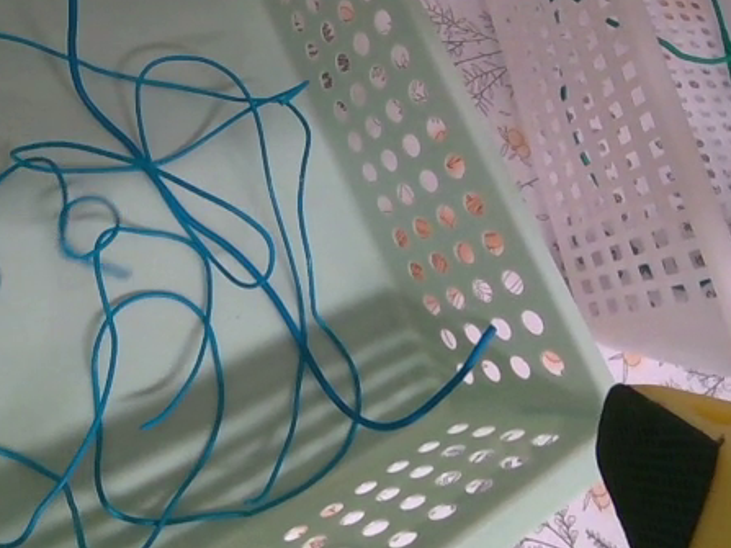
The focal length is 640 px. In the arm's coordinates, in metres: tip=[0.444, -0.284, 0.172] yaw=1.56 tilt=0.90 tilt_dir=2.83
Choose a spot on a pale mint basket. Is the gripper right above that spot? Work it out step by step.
Pale mint basket: pixel (401, 121)
Where the gripper would land: (138, 436)
Error right in the image ≈ 0.081 m
Error up in the image ≈ 0.109 m
Image right, in the arm's axes = (cos(yaw), sin(yaw)) = (cos(1.56), sin(1.56)) = (0.011, 1.000)
Image up, in the arm's axes = (-sin(yaw), cos(yaw)) = (-1.000, 0.011)
Move = error right · image right + error up · image up = 0.081 · (0.011, 1.000) + 0.109 · (-1.000, 0.011) = (-0.108, 0.082) m
Goal = tip + move = (0.444, -0.284) + (-0.108, 0.082) = (0.336, -0.202) m
Length of the move = √((-0.108)² + 0.082²) = 0.136 m
Lined up (within 0.02 m)? 0.136 ≥ 0.02, so no
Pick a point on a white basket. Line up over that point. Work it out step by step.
White basket: pixel (597, 152)
Where the gripper would land: (138, 436)
Error right in the image ≈ 0.174 m
Error up in the image ≈ 0.109 m
Image right, in the arm's axes = (cos(yaw), sin(yaw)) = (cos(1.56), sin(1.56)) = (0.011, 1.000)
Image up, in the arm's axes = (-sin(yaw), cos(yaw)) = (-1.000, 0.011)
Move = error right · image right + error up · image up = 0.174 · (0.011, 1.000) + 0.109 · (-1.000, 0.011) = (-0.107, 0.175) m
Goal = tip + move = (0.444, -0.284) + (-0.107, 0.175) = (0.337, -0.109) m
Length of the move = √((-0.107)² + 0.175²) = 0.205 m
Lined up before the move (within 0.02 m)? 0.205 ≥ 0.02, so no
